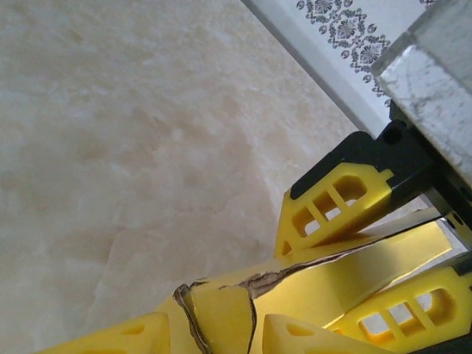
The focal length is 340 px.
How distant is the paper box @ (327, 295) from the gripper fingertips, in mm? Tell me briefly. The paper box @ (327, 295) is located 51 millimetres from the end effector's fingertips.
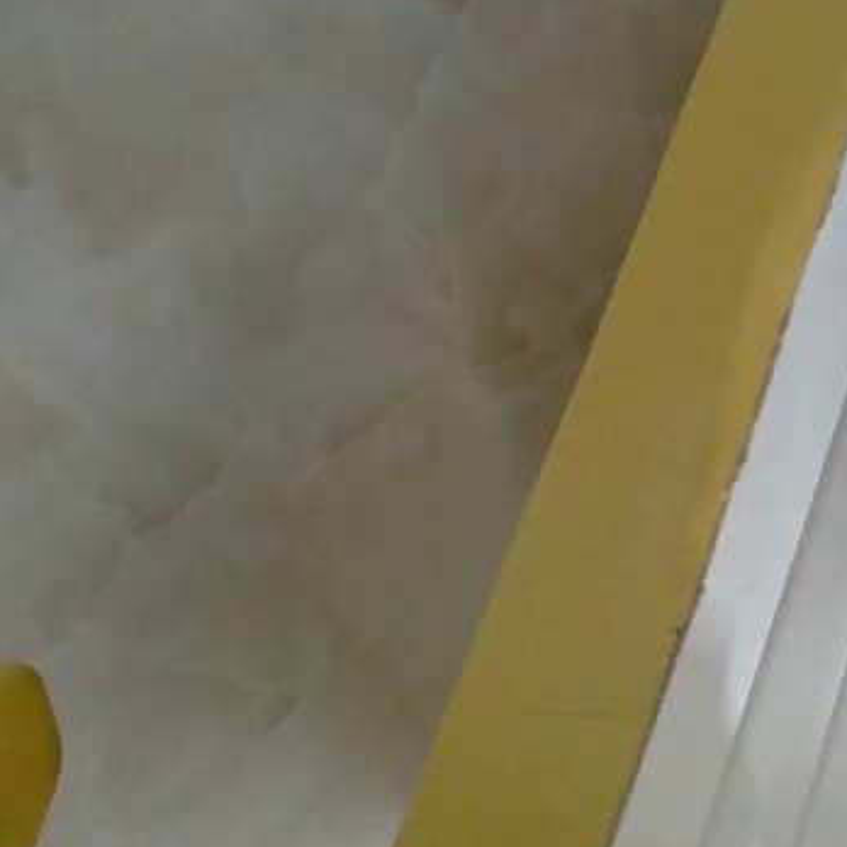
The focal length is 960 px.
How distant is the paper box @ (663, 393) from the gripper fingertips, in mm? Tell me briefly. The paper box @ (663, 393) is located 51 millimetres from the end effector's fingertips.
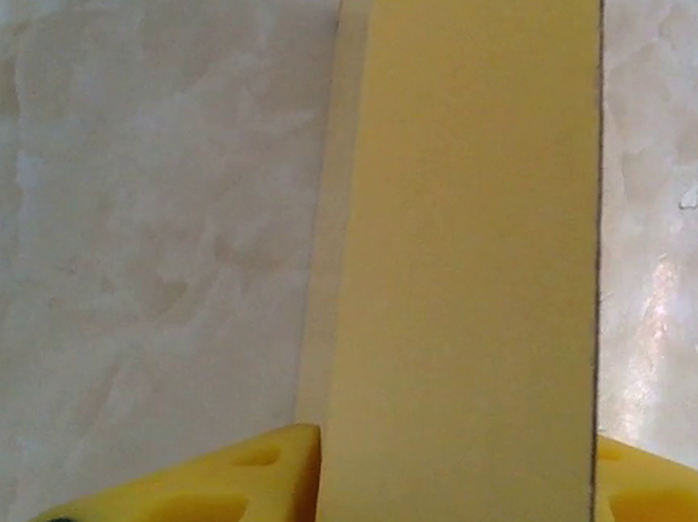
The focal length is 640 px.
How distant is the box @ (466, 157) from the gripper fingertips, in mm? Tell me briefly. The box @ (466, 157) is located 52 millimetres from the end effector's fingertips.
